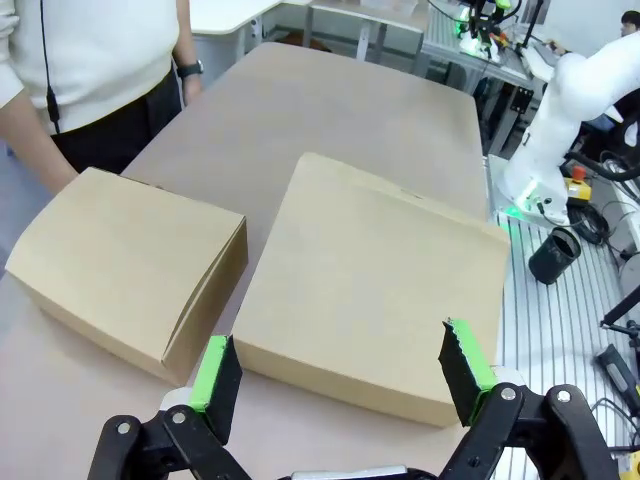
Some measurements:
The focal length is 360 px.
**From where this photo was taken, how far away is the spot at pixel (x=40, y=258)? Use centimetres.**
33.5

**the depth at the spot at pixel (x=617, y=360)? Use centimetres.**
48.0

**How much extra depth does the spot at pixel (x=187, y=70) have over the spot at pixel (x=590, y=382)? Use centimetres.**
28.6

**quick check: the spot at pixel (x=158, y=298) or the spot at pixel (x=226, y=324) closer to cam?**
spot at pixel (x=158, y=298)

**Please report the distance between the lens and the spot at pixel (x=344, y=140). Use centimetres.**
65.6

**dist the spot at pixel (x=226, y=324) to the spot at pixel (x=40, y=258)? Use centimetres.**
24.2

